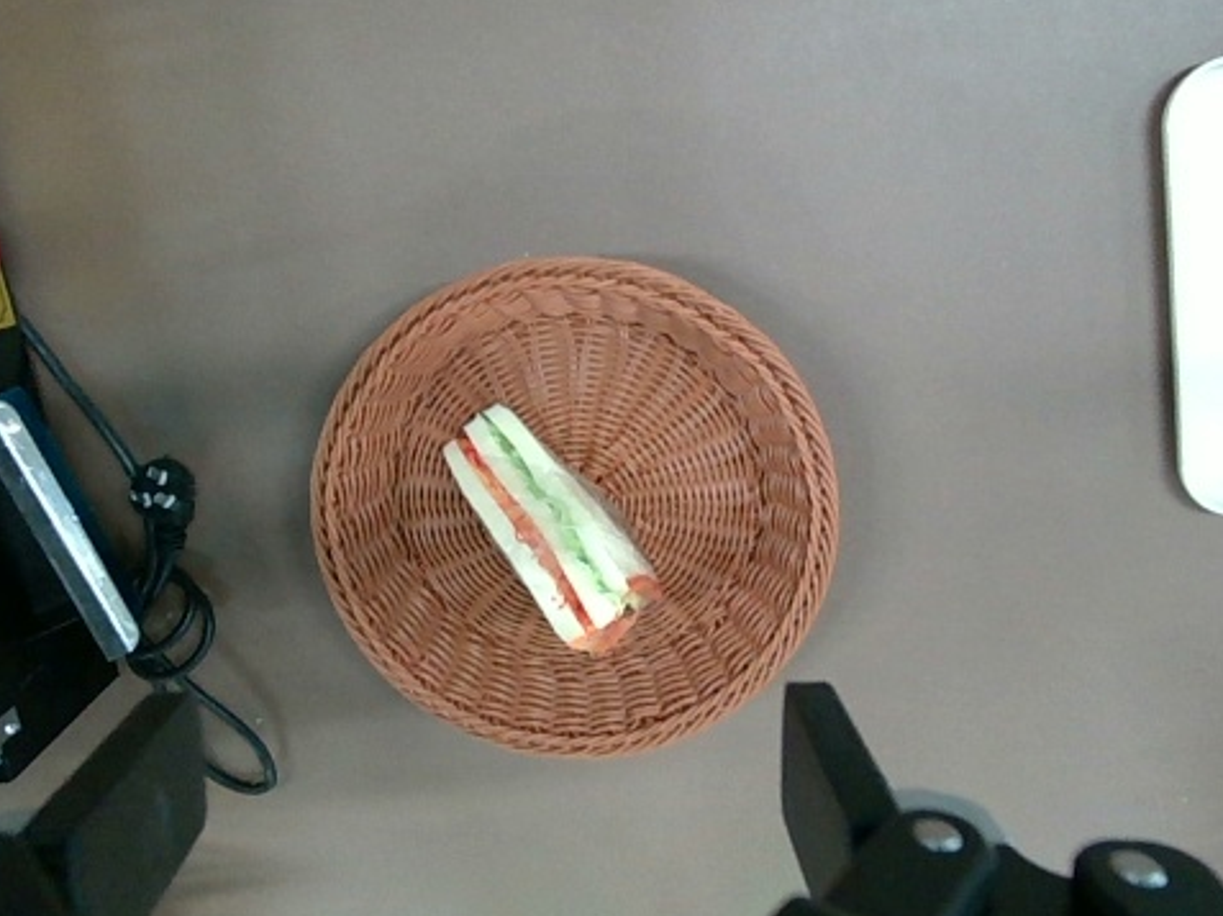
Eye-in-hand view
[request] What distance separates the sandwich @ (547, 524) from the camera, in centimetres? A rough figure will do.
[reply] 52 centimetres, roughly.
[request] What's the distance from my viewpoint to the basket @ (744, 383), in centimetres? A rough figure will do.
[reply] About 56 centimetres.
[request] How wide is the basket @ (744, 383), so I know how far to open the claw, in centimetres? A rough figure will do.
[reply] Around 29 centimetres, I'd say.
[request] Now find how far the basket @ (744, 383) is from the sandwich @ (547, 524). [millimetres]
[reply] approx 135 millimetres
